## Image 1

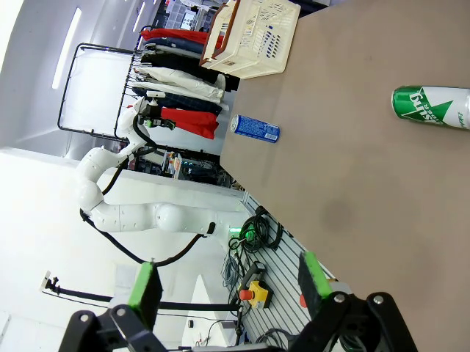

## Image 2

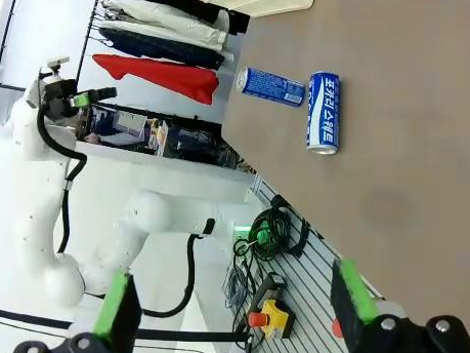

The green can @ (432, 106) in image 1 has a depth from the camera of 10 inches.
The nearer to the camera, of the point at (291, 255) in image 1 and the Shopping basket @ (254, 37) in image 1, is the Shopping basket @ (254, 37) in image 1.
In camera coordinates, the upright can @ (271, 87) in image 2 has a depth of 27 inches.
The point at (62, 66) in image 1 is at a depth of 105 inches.
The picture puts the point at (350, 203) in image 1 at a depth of 18 inches.
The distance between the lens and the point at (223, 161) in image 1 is 46 inches.
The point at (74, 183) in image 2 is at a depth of 79 inches.
